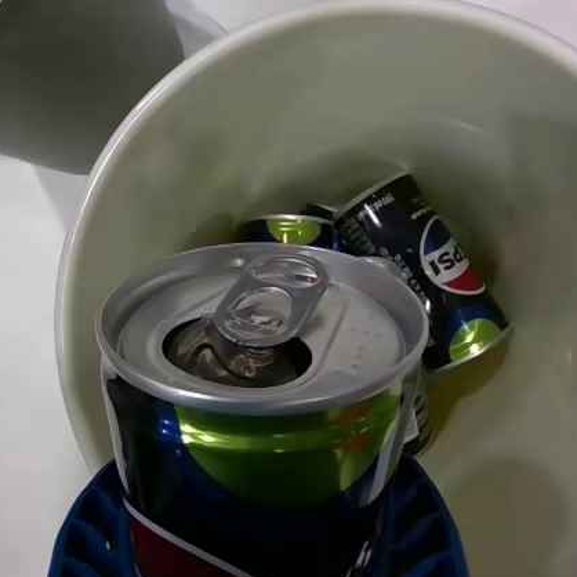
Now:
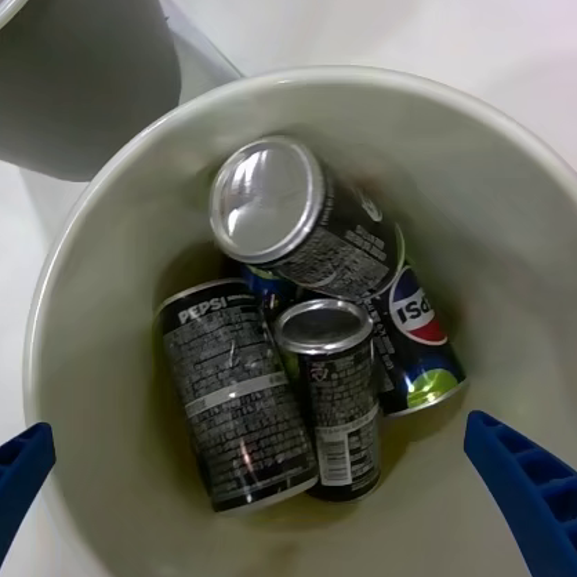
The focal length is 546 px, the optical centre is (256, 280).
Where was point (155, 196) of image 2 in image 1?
[166, 163]
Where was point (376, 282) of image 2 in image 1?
[402, 235]
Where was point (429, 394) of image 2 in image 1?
[472, 345]
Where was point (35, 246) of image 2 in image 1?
[58, 243]
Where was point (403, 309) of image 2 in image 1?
[436, 261]
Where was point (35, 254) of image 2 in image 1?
[59, 251]
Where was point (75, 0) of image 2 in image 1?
out of view
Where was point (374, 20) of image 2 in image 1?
out of view
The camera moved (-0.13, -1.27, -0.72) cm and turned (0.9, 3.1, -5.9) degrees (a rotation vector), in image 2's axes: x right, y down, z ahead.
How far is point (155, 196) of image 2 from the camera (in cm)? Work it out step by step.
In image 1: (166, 163)
Lens distortion: small
Corrected for the turn = (166, 163) rotated by (-0.9, -3.1, 5.9) degrees = (148, 161)
Disparity in y = 161 - 196 = -35 px
Pixels from centre = 161 - 280 = -119 px
Depth = (focal length · move down - pixels from centre · move ahead) / disparity = (546 · (-1.27) - (-119) · (-0.72)) / (-35) = (-693.42 - 85.68) / (-35) = -779.1 / (-35) = 22.3 cm
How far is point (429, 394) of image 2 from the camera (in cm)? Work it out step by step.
In image 1: (472, 345)
Lens distortion: small
Corrected for the turn = (472, 345) rotated by (-0.9, -3.1, 5.9) degrees = (431, 372)
Disparity in y = 372 - 394 = -22 px
Pixels from centre = 372 - 280 = 92 px
Depth = (focal length · move down - pixels from centre · move ahead) / disparity = (546 · (-1.27) - 92 · (-0.72)) / (-22) = (-693.42 - (-66.24)) / (-22) = -627.18 / (-22) = 28.5 cm
